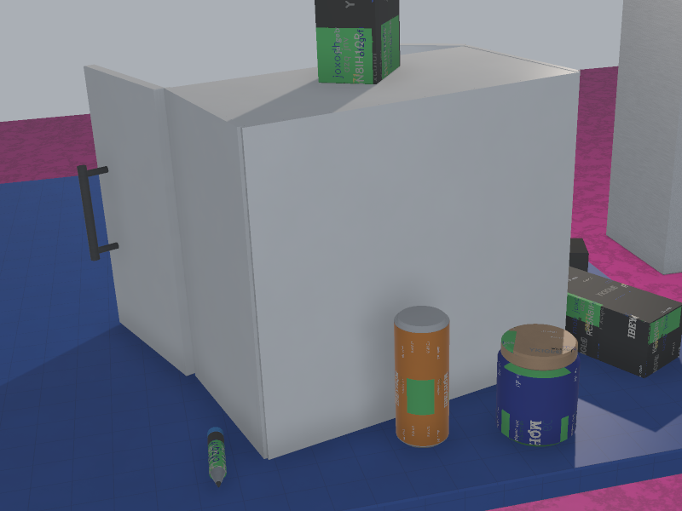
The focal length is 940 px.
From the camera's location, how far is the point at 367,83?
3.070 feet

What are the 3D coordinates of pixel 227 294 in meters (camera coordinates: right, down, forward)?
(-0.110, 0.038, 0.915)

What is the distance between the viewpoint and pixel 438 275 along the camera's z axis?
949 millimetres

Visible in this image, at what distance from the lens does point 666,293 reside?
9.245 feet

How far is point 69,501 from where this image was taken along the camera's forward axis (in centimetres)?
87.2

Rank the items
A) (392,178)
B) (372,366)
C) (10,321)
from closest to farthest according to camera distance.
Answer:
(392,178) < (372,366) < (10,321)

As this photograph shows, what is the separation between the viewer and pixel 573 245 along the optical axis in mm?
1279

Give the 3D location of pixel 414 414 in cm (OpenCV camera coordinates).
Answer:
(7.1, 15.4, 91.2)

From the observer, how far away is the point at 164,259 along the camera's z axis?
1.039 metres

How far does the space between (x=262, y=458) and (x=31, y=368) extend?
35.1 cm

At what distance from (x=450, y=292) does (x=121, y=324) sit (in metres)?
0.470

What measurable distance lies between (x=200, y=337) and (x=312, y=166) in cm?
28.4

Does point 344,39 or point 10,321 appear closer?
point 344,39

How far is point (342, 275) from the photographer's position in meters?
0.893

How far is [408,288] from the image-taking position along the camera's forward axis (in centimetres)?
93.6

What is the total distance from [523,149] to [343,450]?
350mm

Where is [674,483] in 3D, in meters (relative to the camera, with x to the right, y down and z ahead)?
(0.695, 0.475, 1.964)

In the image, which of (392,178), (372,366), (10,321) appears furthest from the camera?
(10,321)

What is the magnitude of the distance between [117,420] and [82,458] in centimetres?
7.2

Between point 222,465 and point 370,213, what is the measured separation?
0.905 ft

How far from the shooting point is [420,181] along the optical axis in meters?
0.901
